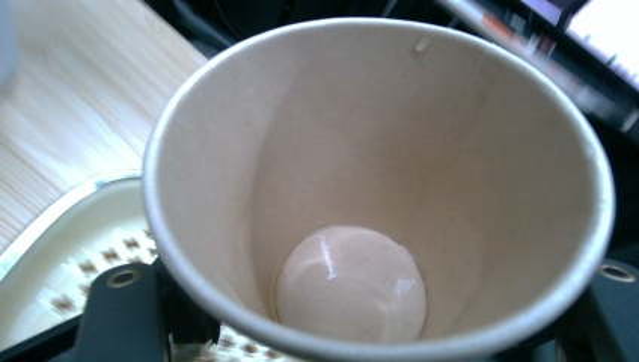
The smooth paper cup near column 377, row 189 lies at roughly 15.4 centimeters from the camera.
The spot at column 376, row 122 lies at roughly 12.7 centimeters from the camera.
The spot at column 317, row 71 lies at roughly 10.7 centimeters from the camera.
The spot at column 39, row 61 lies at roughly 34.0 centimeters from the camera.
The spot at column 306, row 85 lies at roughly 11.0 centimeters from the camera.
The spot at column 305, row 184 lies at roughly 14.7 centimeters from the camera.
